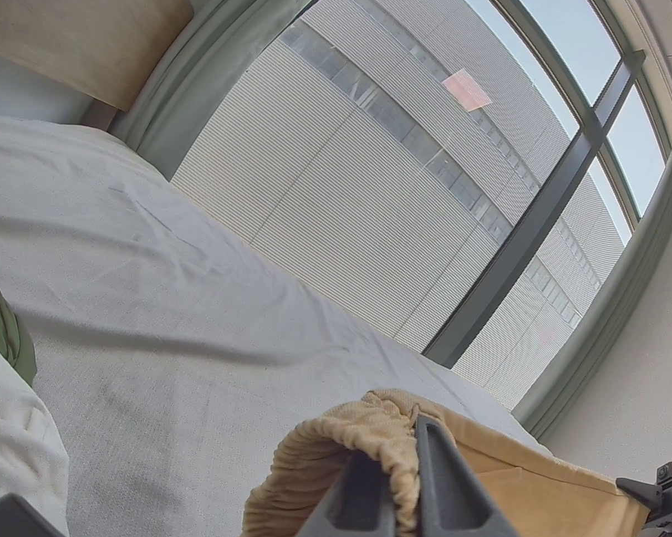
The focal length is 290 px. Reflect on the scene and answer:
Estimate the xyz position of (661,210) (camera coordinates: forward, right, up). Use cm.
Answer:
(115.7, 219.8, 42.2)

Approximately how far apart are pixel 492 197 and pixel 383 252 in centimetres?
61.1

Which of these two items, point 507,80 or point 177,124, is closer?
point 177,124

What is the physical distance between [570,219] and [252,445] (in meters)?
1.725

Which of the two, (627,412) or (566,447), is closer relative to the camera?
(627,412)

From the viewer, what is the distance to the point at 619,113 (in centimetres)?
114.4

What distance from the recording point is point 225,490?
19.6 cm

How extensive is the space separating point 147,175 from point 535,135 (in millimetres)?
1671

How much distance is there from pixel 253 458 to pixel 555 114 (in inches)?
73.43

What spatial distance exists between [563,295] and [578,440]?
95.5cm

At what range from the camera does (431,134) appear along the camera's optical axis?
1110mm

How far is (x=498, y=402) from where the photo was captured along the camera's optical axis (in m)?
1.152

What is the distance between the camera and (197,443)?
22.2cm

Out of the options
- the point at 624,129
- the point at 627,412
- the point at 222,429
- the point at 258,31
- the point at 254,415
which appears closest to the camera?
the point at 222,429

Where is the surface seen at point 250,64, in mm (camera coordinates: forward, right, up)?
(819, -305, 653)

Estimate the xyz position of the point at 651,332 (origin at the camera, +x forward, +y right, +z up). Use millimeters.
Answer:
(1108, 1980, -424)

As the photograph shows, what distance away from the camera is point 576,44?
3.455ft

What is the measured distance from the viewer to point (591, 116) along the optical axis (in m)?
1.121

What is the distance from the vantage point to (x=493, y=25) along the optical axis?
39.34 inches

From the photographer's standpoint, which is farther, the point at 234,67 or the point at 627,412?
the point at 627,412

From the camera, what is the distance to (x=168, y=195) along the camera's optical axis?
0.752m

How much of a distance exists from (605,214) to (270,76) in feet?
6.481

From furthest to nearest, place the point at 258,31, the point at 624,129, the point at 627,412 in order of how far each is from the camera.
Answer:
1. the point at 624,129
2. the point at 627,412
3. the point at 258,31
